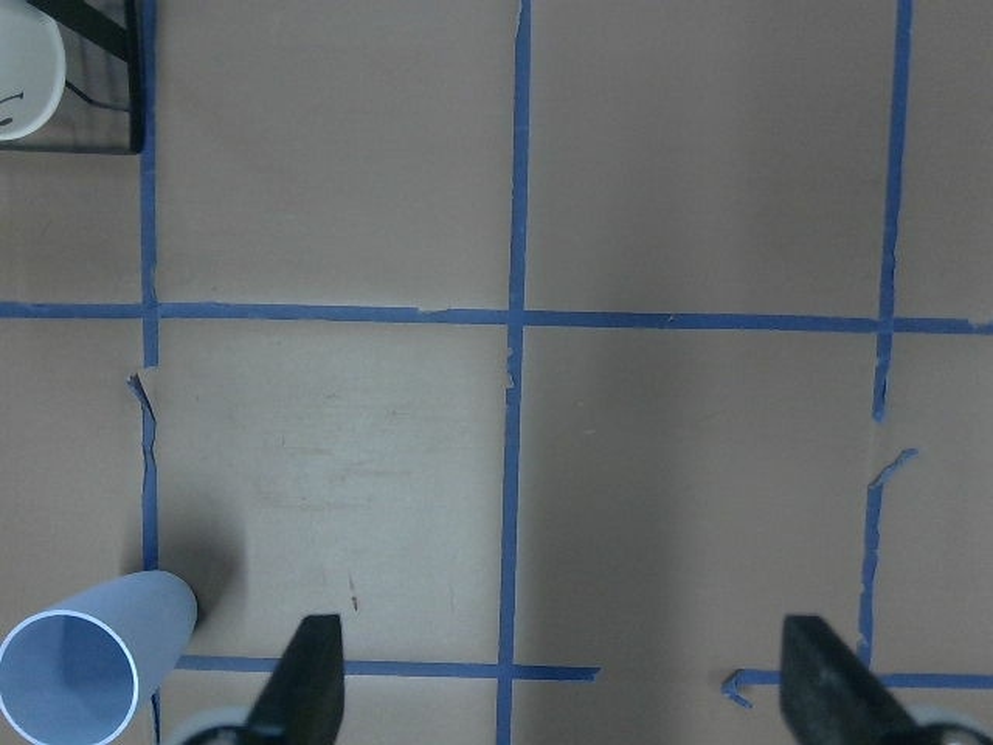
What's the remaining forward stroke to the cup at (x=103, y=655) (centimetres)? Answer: 27.6 cm.
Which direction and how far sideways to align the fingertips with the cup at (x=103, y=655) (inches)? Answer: Left: 10.3 in.
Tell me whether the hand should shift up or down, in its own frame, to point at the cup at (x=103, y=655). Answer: Down.
